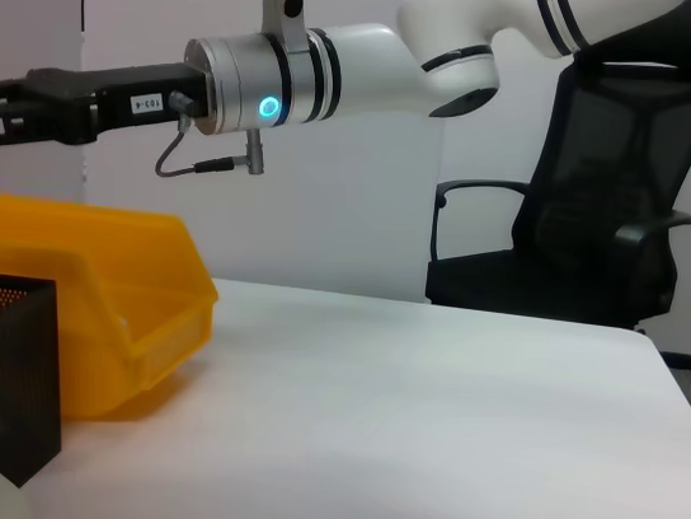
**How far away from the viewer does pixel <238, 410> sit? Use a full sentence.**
The distance from the camera to pixel <238, 410> comes out to 54.8 cm.

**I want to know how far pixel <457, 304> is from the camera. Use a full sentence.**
From the viewpoint of this photo, pixel <457, 304> is 189.2 cm away.

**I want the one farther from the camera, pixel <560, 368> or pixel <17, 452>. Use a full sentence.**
Of the two, pixel <560, 368> and pixel <17, 452>, the farther is pixel <560, 368>.

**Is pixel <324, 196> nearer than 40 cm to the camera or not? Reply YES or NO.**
NO

